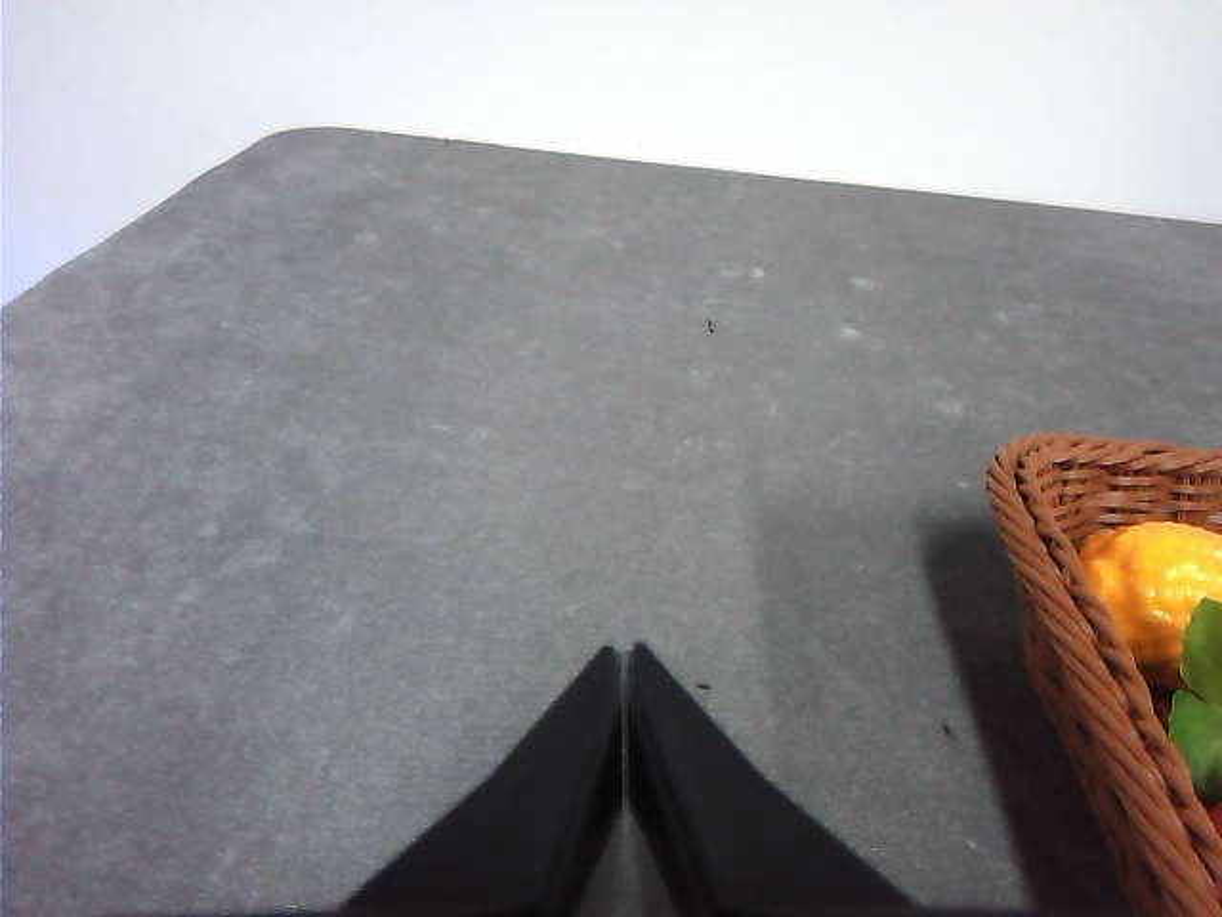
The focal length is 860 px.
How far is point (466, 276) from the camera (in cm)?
50.6
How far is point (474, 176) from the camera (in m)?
0.650
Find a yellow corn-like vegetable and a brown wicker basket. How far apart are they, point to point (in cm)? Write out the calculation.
Yellow corn-like vegetable: pixel (1152, 572), depth ≈ 24.5 cm
Brown wicker basket: pixel (1100, 721), depth ≈ 19.5 cm
Difference in the image plane ≈ 4.9 cm
Depth difference = 24.5 − 19.5 = 5.0 cm
Straight-line distance = √(difference in the image plane² + depth difference²) = √(4.9² + 5.0²) = 7.0 cm
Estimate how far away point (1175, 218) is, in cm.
72.6
